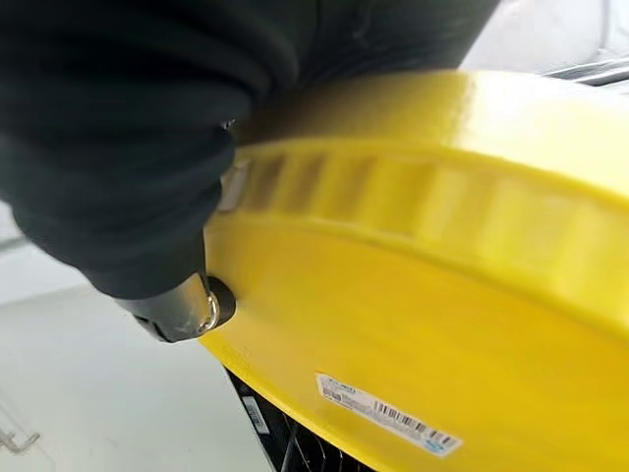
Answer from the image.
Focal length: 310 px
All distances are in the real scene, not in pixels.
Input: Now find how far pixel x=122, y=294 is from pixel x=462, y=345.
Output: Approximately 9.8 centimeters.
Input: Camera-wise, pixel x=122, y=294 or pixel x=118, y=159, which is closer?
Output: Pixel x=118, y=159.
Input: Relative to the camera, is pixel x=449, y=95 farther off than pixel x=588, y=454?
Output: No.
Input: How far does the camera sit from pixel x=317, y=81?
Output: Approximately 7.2 centimeters.
